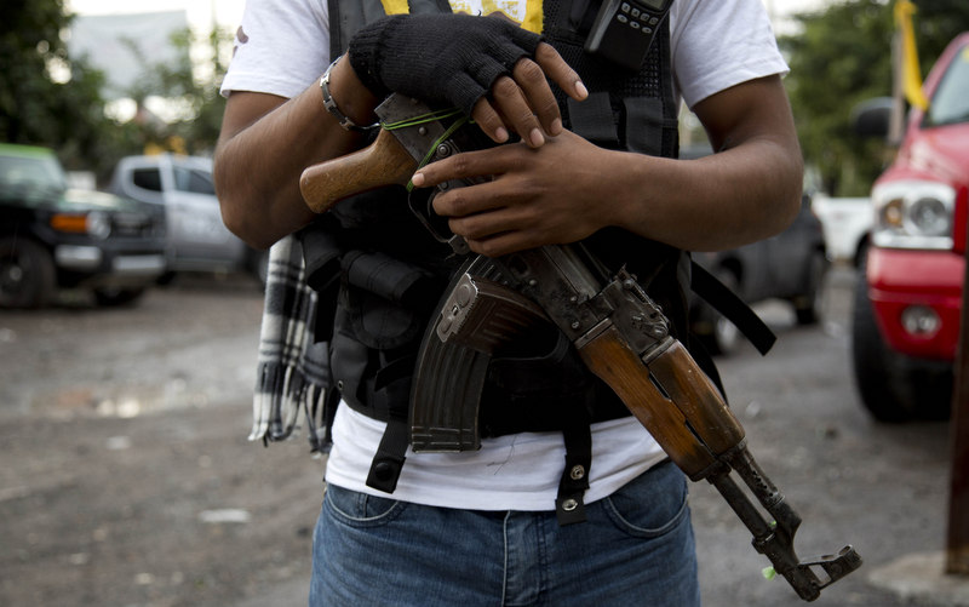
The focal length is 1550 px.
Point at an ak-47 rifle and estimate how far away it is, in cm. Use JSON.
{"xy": [596, 337], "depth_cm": 147.9}
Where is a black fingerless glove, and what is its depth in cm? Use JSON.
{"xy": [437, 56], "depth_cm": 137.7}
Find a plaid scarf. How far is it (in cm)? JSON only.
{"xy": [291, 354], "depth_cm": 183.5}
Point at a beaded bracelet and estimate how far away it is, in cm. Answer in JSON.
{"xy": [336, 109], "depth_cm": 146.3}
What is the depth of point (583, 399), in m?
1.525
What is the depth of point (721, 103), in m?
1.597
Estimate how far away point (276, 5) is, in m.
1.551
